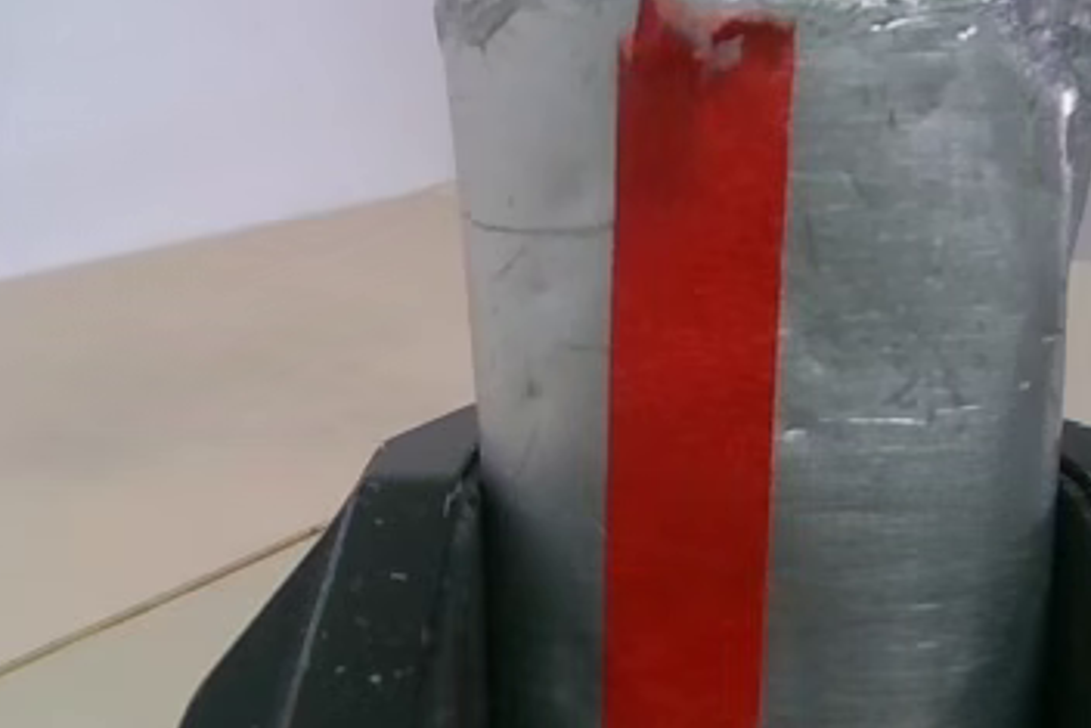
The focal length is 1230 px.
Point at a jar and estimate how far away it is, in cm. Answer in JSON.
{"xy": [760, 525], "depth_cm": 6.7}
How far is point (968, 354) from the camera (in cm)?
6.8
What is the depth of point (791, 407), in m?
0.066
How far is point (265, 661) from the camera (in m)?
0.067
